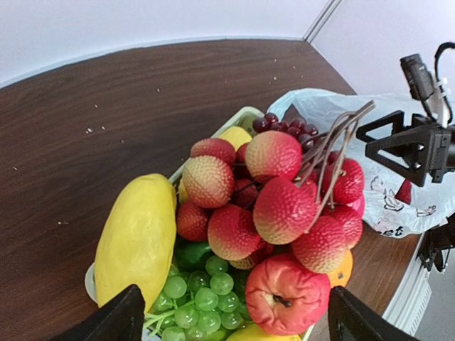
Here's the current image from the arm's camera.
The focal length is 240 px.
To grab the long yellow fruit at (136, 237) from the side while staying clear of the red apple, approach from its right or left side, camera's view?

left

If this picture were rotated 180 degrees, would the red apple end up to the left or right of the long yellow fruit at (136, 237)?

left

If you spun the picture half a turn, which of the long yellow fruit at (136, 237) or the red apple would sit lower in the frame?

the long yellow fruit

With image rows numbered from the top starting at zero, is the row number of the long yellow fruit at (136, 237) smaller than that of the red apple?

yes

